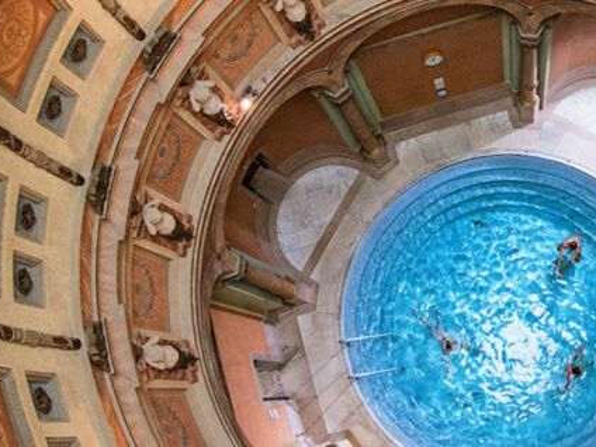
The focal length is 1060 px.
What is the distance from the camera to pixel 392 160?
2516cm

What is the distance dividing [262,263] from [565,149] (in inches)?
300

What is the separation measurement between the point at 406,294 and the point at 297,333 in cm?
276

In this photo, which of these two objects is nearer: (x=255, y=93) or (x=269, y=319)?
(x=255, y=93)

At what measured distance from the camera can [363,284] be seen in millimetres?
25124

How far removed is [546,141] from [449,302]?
4388mm

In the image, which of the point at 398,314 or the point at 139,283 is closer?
the point at 139,283

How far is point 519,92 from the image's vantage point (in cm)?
2361

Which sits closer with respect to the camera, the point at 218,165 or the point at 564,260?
the point at 218,165

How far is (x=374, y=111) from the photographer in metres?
23.9

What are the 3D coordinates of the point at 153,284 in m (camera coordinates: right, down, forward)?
(-2.53, 1.07, 18.63)

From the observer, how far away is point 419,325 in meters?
24.8

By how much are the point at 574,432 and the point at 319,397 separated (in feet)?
19.0

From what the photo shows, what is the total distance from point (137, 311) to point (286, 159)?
713 cm

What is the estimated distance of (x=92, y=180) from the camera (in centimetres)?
1729

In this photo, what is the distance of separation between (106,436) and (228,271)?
4.70 m

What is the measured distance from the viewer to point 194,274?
19.0 meters

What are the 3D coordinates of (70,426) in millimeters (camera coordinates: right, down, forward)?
(-3490, 3124, 16309)

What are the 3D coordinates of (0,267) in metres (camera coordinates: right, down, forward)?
(-4.45, 0.66, 15.90)

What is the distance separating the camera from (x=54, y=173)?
55.0ft

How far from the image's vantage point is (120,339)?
17.4 metres
